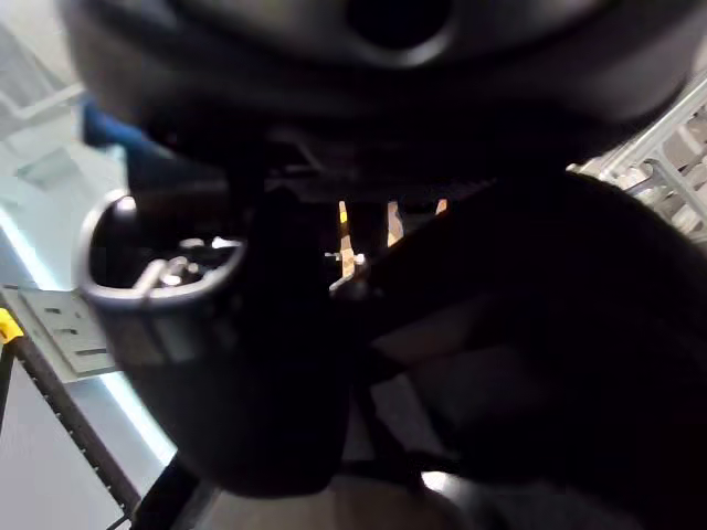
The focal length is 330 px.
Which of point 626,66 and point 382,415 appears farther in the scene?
point 382,415

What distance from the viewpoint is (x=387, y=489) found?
0.07 m

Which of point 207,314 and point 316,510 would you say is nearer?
point 207,314

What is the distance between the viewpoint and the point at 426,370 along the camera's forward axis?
0.222ft

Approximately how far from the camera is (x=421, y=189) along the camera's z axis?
0.07m

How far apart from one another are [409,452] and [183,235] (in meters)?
0.07

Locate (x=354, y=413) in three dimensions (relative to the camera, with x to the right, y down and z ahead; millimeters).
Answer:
(-1, 31, 73)

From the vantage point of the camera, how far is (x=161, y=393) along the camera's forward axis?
61 mm

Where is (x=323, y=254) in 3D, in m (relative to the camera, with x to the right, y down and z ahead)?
(-0.008, -0.004, 0.074)

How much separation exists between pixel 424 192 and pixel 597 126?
0.03 metres

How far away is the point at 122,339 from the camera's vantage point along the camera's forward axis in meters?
0.06

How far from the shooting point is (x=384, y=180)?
2.48 inches

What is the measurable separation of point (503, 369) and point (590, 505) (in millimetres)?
30

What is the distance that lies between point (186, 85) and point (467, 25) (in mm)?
39

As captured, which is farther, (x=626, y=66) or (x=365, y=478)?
(x=365, y=478)

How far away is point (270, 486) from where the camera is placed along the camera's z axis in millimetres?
71

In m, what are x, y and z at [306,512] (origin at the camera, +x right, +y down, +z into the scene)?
(-0.012, 0.055, 0.076)

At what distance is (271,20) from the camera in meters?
0.04

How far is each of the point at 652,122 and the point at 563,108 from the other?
0.079 feet

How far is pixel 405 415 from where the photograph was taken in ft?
0.24

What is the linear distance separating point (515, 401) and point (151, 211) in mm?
76
